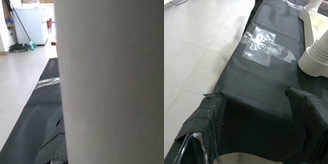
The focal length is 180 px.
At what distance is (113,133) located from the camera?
0.05 metres

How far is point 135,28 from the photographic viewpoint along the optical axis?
41 mm

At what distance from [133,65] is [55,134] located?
48 millimetres

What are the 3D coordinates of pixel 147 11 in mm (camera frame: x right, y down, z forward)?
(15, -16, 40)

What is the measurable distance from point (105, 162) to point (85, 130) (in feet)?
0.04

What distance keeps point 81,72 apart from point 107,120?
1.5 centimetres

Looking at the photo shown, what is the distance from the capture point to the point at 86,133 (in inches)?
2.17

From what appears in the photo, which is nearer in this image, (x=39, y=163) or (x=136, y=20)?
(x=136, y=20)

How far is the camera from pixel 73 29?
0.157 ft

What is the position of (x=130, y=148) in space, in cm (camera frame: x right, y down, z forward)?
(1.4, 1.9, 5.1)

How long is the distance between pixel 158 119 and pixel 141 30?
2.3cm

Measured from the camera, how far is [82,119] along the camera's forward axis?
5.5 cm

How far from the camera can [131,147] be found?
5.1 cm

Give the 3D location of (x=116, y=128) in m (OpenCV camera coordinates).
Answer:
(0.010, 0.013, 0.050)

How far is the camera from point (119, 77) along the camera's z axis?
0.04m

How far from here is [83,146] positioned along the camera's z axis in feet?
0.19

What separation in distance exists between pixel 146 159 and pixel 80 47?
0.04m

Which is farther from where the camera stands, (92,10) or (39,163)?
(39,163)

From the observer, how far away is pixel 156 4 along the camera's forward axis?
3.9 cm

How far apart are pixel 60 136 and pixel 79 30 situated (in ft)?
0.14
